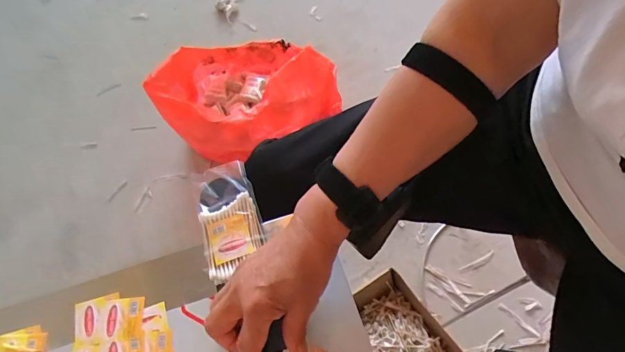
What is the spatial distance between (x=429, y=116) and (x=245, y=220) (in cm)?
21.1

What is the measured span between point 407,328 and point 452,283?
0.145 meters

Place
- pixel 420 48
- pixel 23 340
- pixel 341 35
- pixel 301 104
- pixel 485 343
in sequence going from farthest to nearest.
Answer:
1. pixel 341 35
2. pixel 301 104
3. pixel 485 343
4. pixel 23 340
5. pixel 420 48

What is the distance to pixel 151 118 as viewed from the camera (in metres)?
1.039

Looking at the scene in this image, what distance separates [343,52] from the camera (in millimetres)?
1134

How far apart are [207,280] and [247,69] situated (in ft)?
2.483

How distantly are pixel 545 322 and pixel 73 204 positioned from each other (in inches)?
44.12

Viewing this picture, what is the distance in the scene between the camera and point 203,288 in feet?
1.263

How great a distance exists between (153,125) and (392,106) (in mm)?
898

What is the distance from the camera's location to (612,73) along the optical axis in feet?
0.637

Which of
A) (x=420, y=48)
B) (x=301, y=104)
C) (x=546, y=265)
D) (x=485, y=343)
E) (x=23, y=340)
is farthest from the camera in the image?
(x=301, y=104)

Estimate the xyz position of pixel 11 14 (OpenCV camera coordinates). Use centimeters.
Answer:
(-101.3, -54.2, 130.5)

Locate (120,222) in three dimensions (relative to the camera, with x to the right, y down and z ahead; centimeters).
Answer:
(-46.4, 11.1, 93.6)

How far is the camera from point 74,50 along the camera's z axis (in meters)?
1.271

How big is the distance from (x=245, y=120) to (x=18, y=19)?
1055 millimetres

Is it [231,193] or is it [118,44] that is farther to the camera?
[118,44]

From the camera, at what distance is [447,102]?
0.294 meters

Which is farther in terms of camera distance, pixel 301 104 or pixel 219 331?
pixel 301 104

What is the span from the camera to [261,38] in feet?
4.028

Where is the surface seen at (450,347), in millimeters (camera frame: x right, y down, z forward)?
(257, 319, 723)

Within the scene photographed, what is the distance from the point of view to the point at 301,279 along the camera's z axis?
31.5 centimetres

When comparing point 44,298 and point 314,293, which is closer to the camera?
point 314,293

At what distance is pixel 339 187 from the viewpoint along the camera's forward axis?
335mm
